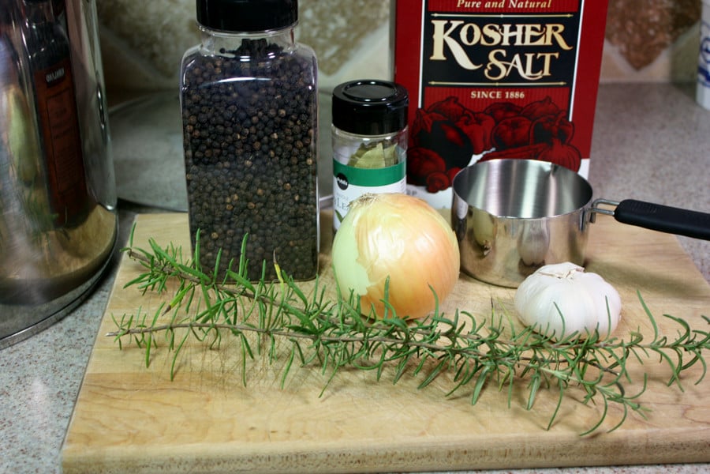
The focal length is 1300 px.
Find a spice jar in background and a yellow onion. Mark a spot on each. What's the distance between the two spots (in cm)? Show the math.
Spice jar in background: at (368, 141), depth ≈ 80.6 cm
Yellow onion: at (396, 255), depth ≈ 74.4 cm
Offset across the image ≈ 7.1 cm
Depth offset = 80.6 − 74.4 = 6.2 cm
Total distance = √(offset across the image² + depth offset²) = √(7.1² + 6.2²) = 9.4 cm
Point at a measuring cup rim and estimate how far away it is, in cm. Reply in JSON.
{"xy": [521, 188], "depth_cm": 86.5}
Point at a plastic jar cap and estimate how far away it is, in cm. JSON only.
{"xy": [370, 107], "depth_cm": 78.0}
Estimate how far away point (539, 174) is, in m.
0.86
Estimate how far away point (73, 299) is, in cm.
80.1
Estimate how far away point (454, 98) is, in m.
0.86
